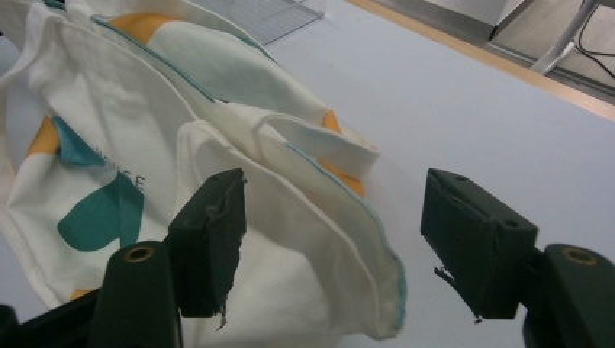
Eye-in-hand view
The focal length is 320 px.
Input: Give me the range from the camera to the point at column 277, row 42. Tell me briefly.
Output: The point at column 277, row 42 has a depth from the camera of 403 mm.
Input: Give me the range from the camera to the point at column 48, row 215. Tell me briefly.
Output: The point at column 48, row 215 has a depth from the camera of 245 mm.
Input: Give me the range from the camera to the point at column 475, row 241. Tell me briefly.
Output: The point at column 475, row 241 has a depth from the camera of 75 mm.
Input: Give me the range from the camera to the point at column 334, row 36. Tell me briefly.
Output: The point at column 334, row 36 has a depth from the camera of 410 mm.
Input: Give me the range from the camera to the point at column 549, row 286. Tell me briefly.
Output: The point at column 549, row 286 has a depth from the camera of 60 mm.
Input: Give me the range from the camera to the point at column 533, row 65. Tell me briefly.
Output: The point at column 533, row 65 has a depth from the camera of 1366 mm.
